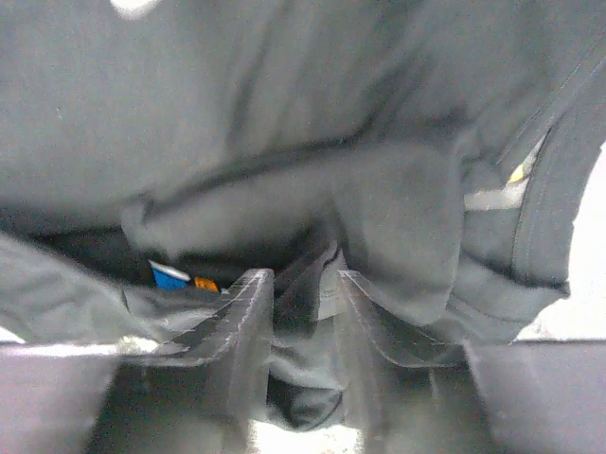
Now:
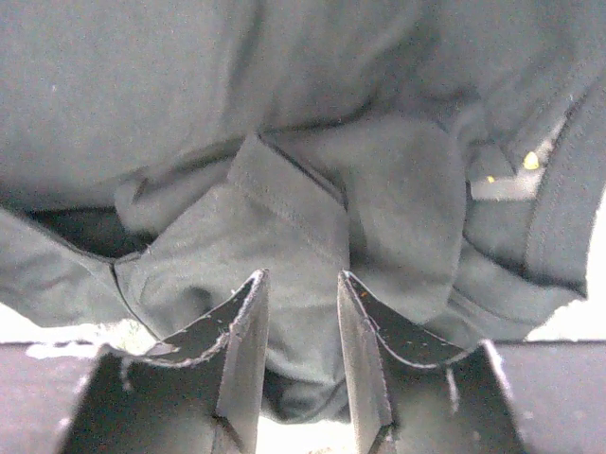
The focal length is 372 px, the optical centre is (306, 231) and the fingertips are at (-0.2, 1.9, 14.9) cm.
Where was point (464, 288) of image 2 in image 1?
[459, 292]
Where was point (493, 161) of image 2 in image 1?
[484, 175]
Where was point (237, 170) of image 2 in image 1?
[243, 191]
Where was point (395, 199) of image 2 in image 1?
[397, 215]
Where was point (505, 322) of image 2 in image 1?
[496, 322]
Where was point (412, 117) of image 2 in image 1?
[411, 137]
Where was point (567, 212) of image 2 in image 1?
[549, 218]
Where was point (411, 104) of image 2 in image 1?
[408, 124]
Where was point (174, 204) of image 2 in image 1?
[182, 224]
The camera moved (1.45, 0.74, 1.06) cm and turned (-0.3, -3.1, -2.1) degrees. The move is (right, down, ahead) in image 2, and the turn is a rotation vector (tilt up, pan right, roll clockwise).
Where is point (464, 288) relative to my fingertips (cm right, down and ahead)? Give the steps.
Match in image 1: (459, 292)
Lens distortion: small
With the camera's turn undone = (459, 292) rotated by (0.3, 3.1, 2.1) degrees = (481, 298)
Parallax in x = 481 - 464 = 17 px
Pixels from centre = 481 - 306 = 175 px
Depth = (focal length · move right - pixels from centre · move ahead) / parallax = (372 · 1.45 - 175 · 1.06) / 17 = (539.4 - 185.5) / 17 = 353.9 / 17 = 20.8 cm
Right of the camera = (x - centre x) · depth / focal length = (464 - 306) · 20.8 / 372 = 8.8 cm
Down from the camera = (y - centre y) · depth / focal length = (288 - 231) · 20.8 / 372 = 3.2 cm
From the fingertips = (right, down, depth) - fingertips = (8.8, 3.2, 20.8) - (-0.2, 1.9, 14.9) = (9.0, 1.3, 5.9) cm
Would closing now pinch that exact spot? no
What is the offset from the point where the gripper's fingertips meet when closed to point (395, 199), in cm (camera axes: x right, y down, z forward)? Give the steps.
Match in image 1: (397, 215)
Lens distortion: small
With the camera's turn undone = (397, 215) rotated by (0.3, 3.1, 2.1) degrees = (419, 217)
Parallax in x = 419 - 395 = 24 px
Pixels from centre = 419 - 306 = 113 px
Depth = (focal length · move right - pixels from centre · move ahead) / parallax = (372 · 1.45 - 113 · 1.06) / 24 = (539.4 - 119.78) / 24 = 419.62 / 24 = 17.5 cm
Right of the camera = (x - centre x) · depth / focal length = (395 - 306) · 17.5 / 372 = 4.2 cm
Down from the camera = (y - centre y) · depth / focal length = (199 - 231) · 17.5 / 372 = -1.5 cm
From the fingertips = (right, down, depth) - fingertips = (4.2, -1.5, 17.5) - (-0.2, 1.9, 14.9) = (4.4, -3.4, 2.6) cm
Would closing now pinch that exact spot? no
